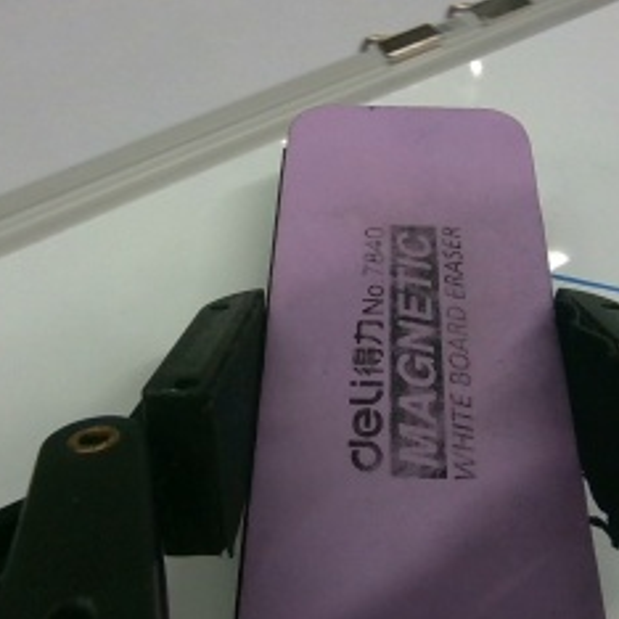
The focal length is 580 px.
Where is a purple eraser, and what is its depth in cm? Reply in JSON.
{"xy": [419, 522], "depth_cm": 7.8}
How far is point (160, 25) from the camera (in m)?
0.19
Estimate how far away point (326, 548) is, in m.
0.08
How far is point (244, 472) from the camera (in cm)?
8.0
